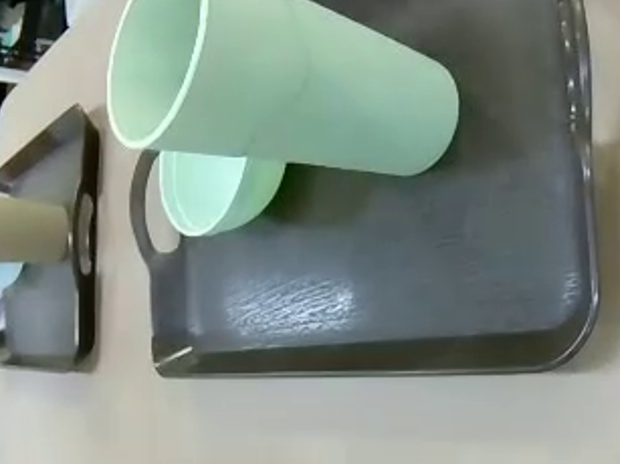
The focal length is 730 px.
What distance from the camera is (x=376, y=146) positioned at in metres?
0.35

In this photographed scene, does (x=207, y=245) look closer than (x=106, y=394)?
Yes

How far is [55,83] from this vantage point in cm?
90.9

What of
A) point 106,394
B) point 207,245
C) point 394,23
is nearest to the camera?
point 394,23

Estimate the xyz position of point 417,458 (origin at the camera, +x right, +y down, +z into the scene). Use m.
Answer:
(0.057, 0.123, 0.380)

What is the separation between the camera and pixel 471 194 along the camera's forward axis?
0.36m

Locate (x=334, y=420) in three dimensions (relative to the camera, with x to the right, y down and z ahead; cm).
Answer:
(1.4, 11.4, 43.5)

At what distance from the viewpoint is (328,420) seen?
0.44m

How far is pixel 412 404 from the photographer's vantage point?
0.39 m

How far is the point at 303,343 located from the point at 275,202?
0.320 feet

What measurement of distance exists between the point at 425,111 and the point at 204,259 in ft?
0.83

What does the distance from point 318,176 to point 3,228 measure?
436mm

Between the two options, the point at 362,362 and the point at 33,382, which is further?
the point at 33,382

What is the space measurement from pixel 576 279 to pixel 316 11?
165 mm

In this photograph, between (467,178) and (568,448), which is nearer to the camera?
(568,448)

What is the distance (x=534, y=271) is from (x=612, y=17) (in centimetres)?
12.6

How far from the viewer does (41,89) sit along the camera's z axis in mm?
961

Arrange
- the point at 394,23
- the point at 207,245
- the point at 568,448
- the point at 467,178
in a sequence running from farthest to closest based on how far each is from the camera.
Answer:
the point at 207,245 → the point at 394,23 → the point at 467,178 → the point at 568,448

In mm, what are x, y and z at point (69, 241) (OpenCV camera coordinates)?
(-272, 5, 801)

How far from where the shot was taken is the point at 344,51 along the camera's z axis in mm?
314

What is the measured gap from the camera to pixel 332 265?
1.439 feet

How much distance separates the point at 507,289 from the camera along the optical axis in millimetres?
338

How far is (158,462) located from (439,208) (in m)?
0.37
